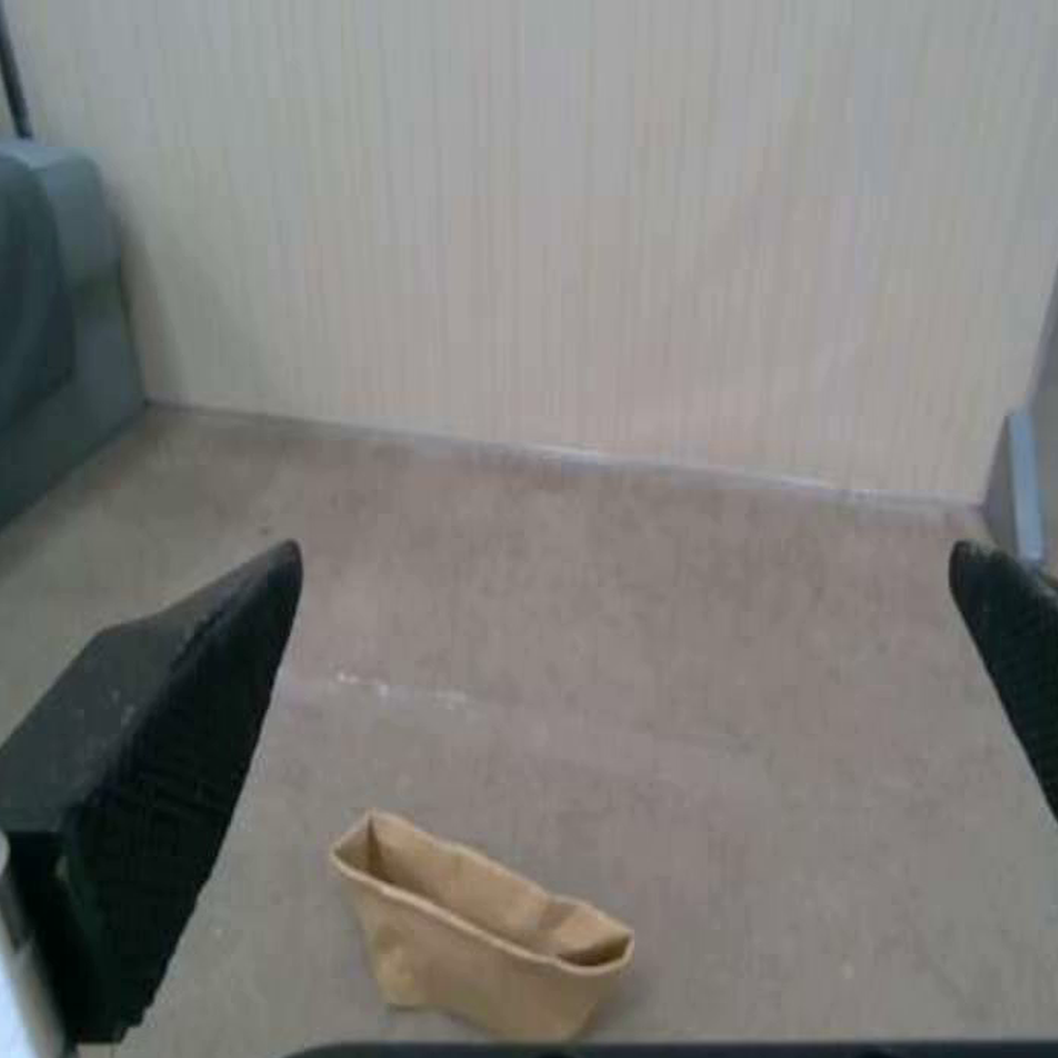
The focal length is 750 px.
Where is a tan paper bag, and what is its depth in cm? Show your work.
Location: (467, 937)
Edge pixels: (347, 886), (597, 1004)
Span in the image = sqrt((597 - 347)^2 + (1004 - 886)^2) = 276 px
True span ≈ 18.2 cm
Depth = focal length * true span / span in the image = 750 * 18.2 / 276 = 49.5 cm
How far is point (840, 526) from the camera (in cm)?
97.6
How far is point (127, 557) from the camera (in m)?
0.867
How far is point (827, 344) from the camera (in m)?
0.950
